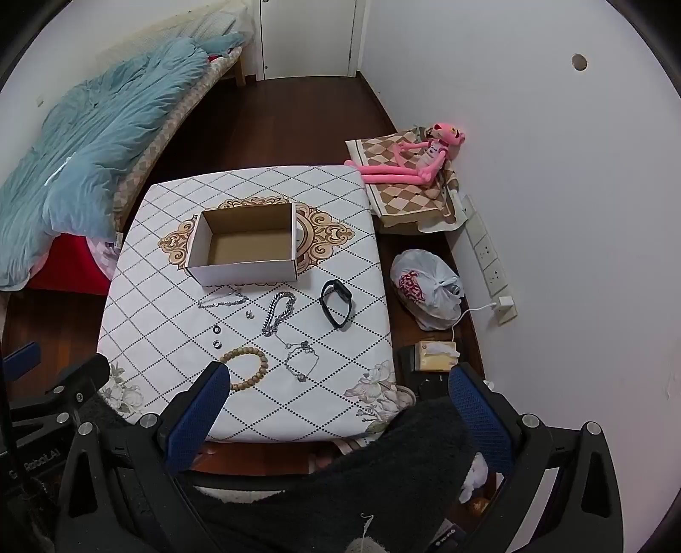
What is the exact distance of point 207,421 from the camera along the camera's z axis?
8.2 cm

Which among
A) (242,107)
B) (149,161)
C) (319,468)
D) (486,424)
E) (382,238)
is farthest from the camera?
(242,107)

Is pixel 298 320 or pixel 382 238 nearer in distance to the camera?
pixel 298 320

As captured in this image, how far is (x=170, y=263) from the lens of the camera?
1.463 ft

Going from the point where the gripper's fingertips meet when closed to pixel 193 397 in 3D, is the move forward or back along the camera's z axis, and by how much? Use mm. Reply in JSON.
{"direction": "back", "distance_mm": 52}

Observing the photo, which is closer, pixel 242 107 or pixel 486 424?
pixel 486 424

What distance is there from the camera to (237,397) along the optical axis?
1.169ft

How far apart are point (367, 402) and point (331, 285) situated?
8.01 inches

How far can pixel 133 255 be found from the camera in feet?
1.46

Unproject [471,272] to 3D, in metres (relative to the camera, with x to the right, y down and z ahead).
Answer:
(0.457, -0.060, 0.823)

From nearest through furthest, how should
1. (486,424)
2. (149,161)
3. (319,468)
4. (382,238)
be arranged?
(486,424), (319,468), (149,161), (382,238)

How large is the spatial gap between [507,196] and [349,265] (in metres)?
0.52

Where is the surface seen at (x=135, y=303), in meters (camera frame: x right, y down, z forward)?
(-0.400, 0.028, 0.402)

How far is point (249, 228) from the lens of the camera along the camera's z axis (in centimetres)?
47.5

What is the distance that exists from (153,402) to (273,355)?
0.24 metres

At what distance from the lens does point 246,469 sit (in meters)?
0.64

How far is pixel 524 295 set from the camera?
570 mm

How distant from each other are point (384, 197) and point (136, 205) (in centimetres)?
92.9

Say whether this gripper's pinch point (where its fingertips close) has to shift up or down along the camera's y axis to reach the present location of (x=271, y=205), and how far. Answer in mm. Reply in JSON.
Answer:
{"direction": "up", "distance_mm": 183}

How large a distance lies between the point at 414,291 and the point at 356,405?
0.48m

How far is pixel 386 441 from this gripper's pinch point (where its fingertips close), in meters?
0.26

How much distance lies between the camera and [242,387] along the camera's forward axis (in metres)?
0.36

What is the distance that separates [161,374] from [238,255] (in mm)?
260

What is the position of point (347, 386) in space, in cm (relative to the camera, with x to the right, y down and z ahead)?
(1.3, 14.7, 37.9)

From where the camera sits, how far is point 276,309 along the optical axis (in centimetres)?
42.4

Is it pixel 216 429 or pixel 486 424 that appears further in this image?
pixel 216 429

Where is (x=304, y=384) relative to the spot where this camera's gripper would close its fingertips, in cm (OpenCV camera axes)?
(-5.2, 10.7, 24.6)
